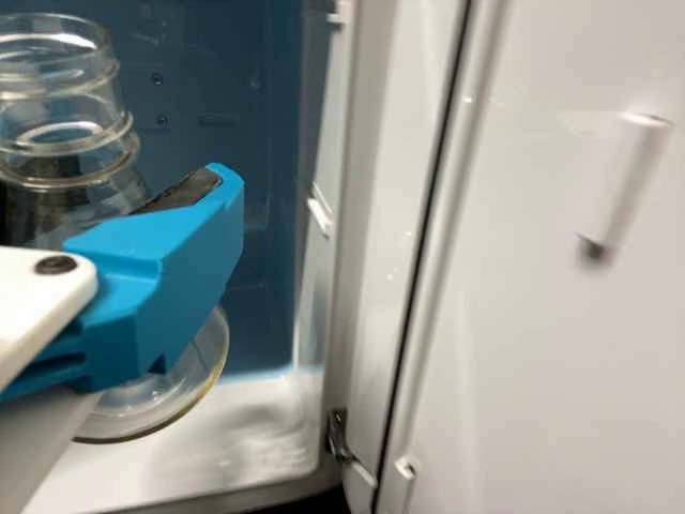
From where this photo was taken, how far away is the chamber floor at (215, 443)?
Maybe 27.9cm.
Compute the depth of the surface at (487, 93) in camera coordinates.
It's 14.8cm away.
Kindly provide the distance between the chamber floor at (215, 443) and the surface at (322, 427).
Approximately 7.0cm.
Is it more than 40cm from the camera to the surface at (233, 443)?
No.
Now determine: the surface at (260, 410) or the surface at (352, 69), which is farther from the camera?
I'd go with the surface at (260, 410).
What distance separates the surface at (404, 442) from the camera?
Roughly 21.4cm.
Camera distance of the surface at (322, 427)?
Close to 25.7cm.
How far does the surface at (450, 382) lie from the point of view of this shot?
It's about 18.5cm away.
